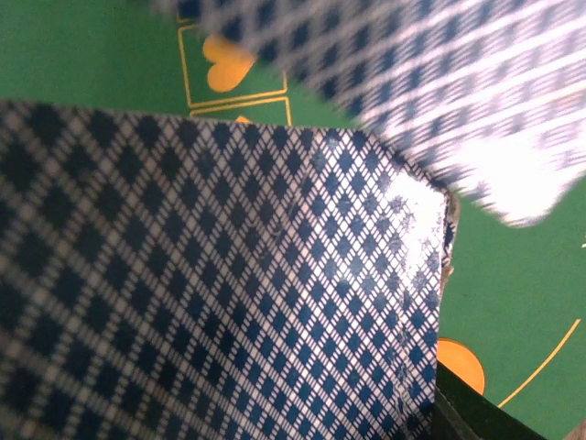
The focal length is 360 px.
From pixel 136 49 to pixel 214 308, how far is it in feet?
0.669

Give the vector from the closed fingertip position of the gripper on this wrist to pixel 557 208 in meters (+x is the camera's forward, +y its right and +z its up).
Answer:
(0.091, 0.136, 0.042)

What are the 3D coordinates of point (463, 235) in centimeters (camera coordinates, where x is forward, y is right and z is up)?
(19.3, 9.0, -0.6)

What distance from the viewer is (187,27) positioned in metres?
0.195

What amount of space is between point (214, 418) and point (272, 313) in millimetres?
16

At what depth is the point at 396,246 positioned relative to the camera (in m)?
0.053

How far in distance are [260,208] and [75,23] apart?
0.739ft

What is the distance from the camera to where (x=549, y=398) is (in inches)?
7.79

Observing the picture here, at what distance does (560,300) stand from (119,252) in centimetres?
22.6

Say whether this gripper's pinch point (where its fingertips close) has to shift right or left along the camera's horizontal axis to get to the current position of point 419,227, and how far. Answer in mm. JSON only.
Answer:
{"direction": "right", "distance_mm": 18}

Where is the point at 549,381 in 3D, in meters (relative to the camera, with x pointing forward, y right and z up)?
(0.197, 0.140, -0.088)

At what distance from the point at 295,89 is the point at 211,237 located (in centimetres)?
16.6

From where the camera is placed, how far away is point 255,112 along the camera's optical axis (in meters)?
0.196

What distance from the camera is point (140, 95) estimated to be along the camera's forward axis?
0.202 m

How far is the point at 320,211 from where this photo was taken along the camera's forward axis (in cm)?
5.0

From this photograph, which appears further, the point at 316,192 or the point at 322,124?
the point at 322,124

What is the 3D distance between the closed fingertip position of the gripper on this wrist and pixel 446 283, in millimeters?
130

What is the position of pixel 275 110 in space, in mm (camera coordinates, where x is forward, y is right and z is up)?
(195, -12, 61)

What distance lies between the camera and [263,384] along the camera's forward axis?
0.050 metres

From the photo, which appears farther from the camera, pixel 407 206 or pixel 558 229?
pixel 558 229

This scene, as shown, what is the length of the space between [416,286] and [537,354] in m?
0.193

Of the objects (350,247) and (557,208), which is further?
(557,208)

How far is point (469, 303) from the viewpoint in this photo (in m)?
0.196

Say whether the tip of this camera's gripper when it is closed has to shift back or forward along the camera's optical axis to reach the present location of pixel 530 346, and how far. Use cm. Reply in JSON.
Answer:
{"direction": "forward", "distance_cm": 10.1}

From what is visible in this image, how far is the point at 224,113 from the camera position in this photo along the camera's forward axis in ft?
0.651
